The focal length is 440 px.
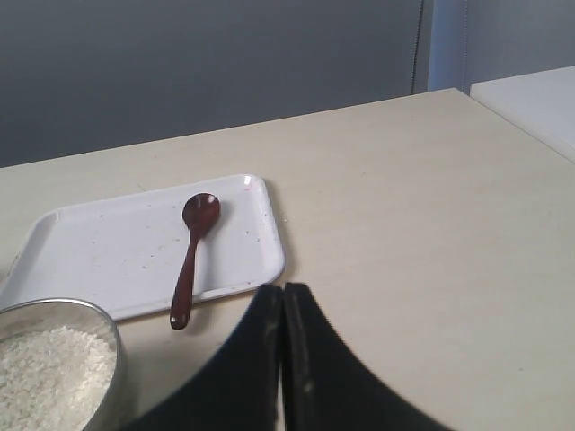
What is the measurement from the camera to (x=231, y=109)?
873mm

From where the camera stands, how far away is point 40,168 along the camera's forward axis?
0.653m

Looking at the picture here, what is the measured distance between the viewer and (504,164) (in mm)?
511

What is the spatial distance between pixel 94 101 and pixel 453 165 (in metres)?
0.627

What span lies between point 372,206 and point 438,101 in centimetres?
30.0

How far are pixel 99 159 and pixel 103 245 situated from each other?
0.760ft

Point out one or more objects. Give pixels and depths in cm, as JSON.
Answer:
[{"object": "tray", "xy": [107, 250], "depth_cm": 45.7}, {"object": "bowl", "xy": [109, 340], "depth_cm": 29.9}, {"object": "spoon", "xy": [190, 252], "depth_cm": 41.5}]

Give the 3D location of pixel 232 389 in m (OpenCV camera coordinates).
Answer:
(-0.008, 0.030, 0.069)

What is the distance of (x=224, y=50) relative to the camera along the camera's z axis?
81.5cm

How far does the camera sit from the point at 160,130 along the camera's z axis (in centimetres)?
86.1

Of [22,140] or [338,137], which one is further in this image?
[22,140]

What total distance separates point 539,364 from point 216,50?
0.703 metres

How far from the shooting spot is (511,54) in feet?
2.717

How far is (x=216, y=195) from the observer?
526 mm

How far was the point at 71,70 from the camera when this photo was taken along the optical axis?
2.539 feet

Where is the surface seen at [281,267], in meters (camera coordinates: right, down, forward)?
(-0.004, 0.063, 0.401)

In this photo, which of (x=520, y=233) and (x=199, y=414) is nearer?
(x=199, y=414)
